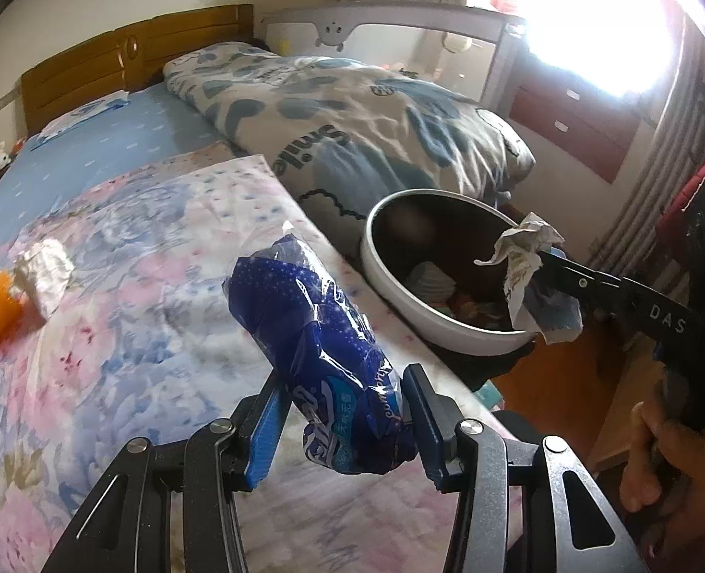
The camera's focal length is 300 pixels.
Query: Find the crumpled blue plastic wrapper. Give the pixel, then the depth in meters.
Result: (326, 337), 0.106 m
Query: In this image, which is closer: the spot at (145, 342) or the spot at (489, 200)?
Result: the spot at (145, 342)
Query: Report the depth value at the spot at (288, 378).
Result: ~0.105 m
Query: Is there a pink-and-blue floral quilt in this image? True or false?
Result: true
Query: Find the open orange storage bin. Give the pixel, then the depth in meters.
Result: not in view
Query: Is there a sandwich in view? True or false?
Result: false
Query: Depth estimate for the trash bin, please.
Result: ~0.218 m
